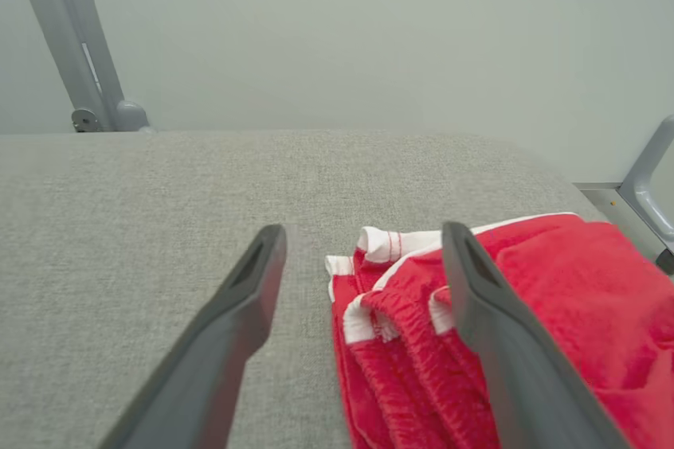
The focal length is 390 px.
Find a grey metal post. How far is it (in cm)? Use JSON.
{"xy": [96, 80], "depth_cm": 55.3}
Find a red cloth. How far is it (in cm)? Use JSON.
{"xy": [641, 347], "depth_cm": 14.5}
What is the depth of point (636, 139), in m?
0.72
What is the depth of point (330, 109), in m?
0.62
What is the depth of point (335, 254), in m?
0.22
